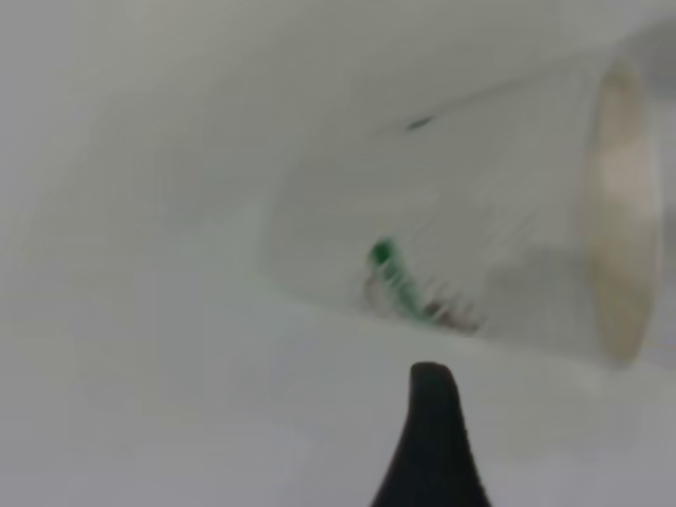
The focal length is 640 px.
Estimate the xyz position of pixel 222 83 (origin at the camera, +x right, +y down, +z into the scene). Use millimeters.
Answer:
(-61, -88, 320)

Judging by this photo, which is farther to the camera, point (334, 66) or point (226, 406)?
point (226, 406)

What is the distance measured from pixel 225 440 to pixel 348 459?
0.080 meters

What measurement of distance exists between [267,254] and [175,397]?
11.6cm

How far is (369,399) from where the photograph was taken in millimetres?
317

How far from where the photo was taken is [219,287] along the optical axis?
348 millimetres

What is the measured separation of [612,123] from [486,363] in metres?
0.111

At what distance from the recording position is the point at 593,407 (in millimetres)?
264

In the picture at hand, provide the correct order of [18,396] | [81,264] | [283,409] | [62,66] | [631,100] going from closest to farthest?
[631,100], [283,409], [62,66], [81,264], [18,396]

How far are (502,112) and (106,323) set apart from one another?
26.8 centimetres

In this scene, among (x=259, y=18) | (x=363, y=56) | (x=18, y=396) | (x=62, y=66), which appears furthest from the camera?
(x=18, y=396)

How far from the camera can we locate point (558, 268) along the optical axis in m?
0.259

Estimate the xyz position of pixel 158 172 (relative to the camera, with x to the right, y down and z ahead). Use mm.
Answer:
(-101, -48, 353)

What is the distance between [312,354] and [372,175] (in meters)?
0.098

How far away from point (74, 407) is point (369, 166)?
272 mm

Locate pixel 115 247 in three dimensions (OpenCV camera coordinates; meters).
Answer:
(-0.134, -0.008, 0.381)

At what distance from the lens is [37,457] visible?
458 millimetres

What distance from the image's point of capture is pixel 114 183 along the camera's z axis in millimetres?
372

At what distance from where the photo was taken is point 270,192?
1.048ft

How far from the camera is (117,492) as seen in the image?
42.3 centimetres

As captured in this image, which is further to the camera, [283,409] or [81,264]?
[81,264]

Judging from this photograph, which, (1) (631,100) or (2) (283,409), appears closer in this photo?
(1) (631,100)

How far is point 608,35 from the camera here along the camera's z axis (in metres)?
0.238
